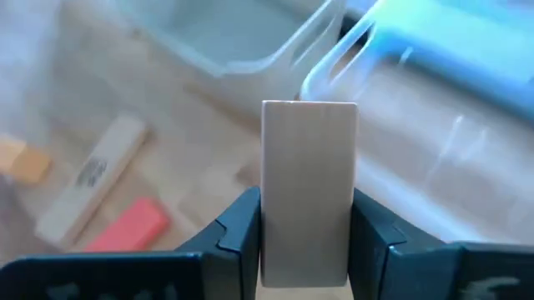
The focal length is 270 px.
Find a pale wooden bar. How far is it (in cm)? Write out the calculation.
Position in the image: (308, 183)
Edges: (261, 194), (352, 195)
Span in pixels = sqrt((352 - 261)^2 + (195 - 194)^2) = 91 px
Actual span ≈ 2.9 cm
Depth = focal length * actual span / span in pixels = 270 * 2.9 / 91 = 8.6 cm
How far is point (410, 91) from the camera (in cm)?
25.1
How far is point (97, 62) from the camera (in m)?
0.324
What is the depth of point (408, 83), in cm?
25.4
